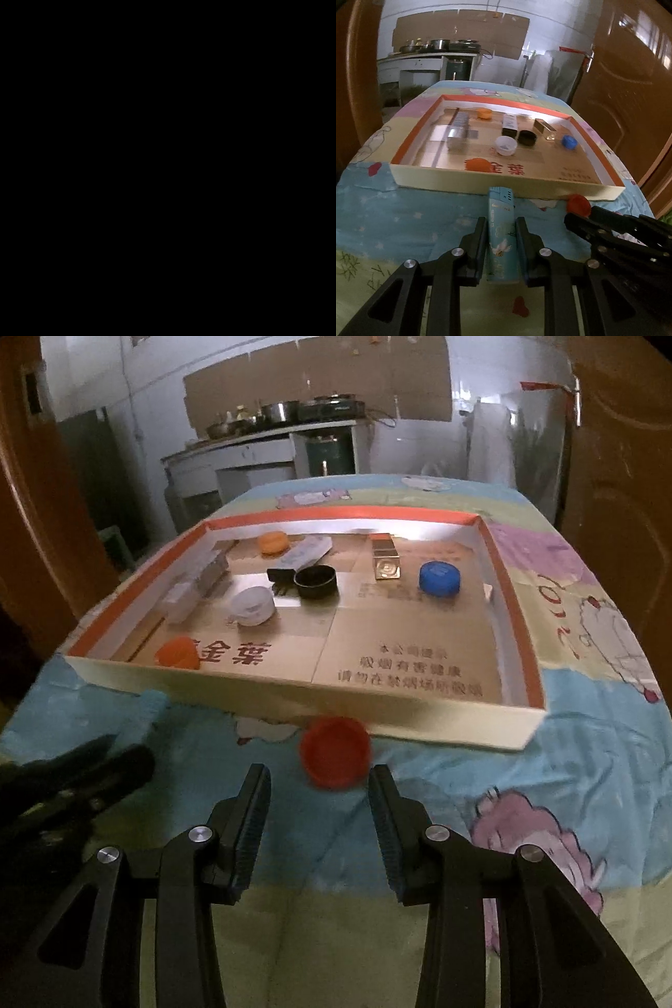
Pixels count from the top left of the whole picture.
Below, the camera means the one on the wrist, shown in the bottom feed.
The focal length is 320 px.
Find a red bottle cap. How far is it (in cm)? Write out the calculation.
Location: (336, 753)
Edges: (335, 716), (335, 790)
Size in pixels = 790 - 716 = 74 px
Physical size ≈ 3.2 cm
Depth = focal length × physical size / size in pixels = 320 × 3.2 / 74 = 13.8 cm
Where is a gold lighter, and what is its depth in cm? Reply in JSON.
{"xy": [386, 558], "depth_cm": 21.1}
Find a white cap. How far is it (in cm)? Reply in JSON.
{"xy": [253, 605], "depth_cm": 21.2}
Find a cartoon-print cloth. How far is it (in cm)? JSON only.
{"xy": [586, 775], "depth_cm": 11.2}
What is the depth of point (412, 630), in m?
0.188
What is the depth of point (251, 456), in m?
1.364
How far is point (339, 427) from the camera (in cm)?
121.2
